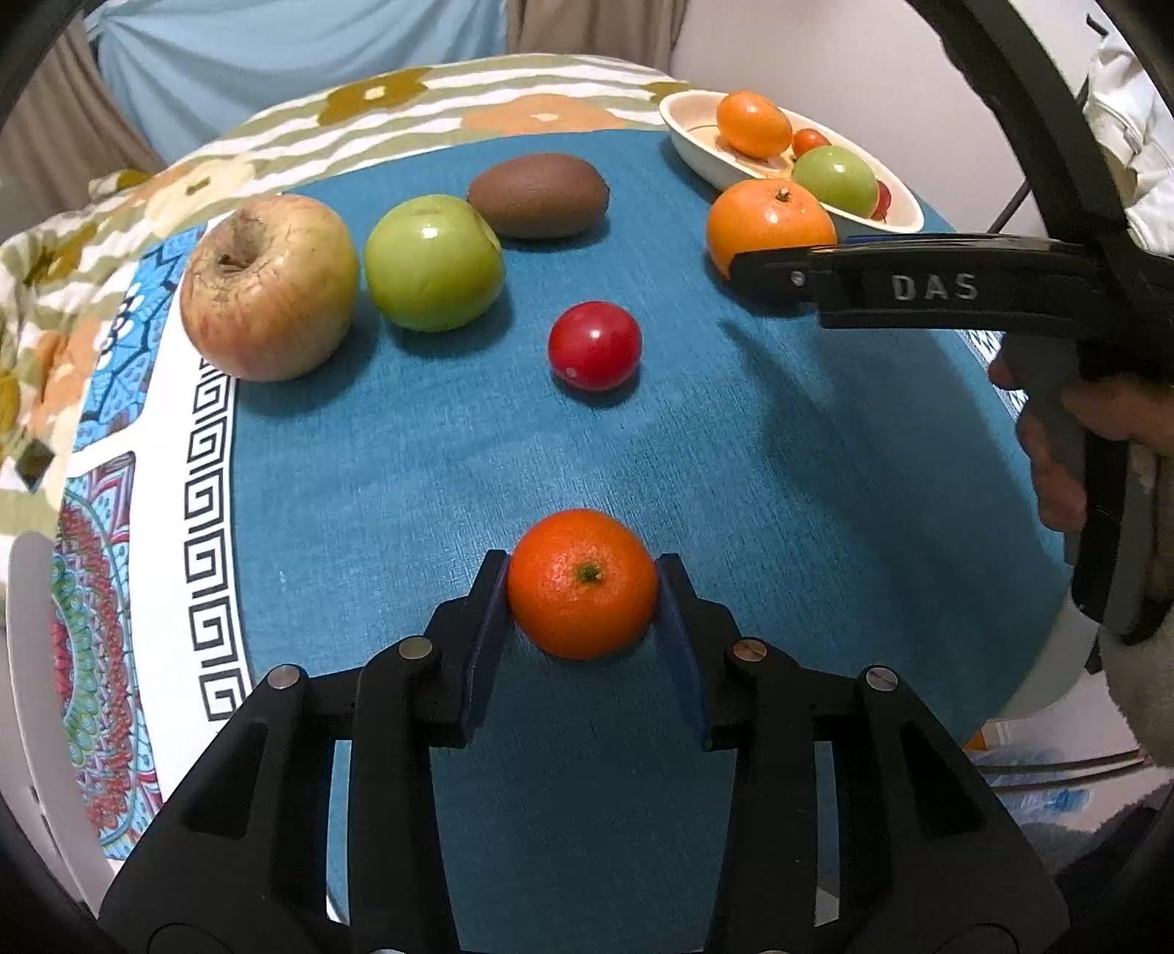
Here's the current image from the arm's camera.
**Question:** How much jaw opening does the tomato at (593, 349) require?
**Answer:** ~31 mm

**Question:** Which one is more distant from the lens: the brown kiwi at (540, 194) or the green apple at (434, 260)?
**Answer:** the brown kiwi

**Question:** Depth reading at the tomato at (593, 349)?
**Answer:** ~140 mm

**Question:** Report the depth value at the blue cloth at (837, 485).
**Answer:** ~150 mm

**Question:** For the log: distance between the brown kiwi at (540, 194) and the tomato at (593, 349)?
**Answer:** ~90 mm

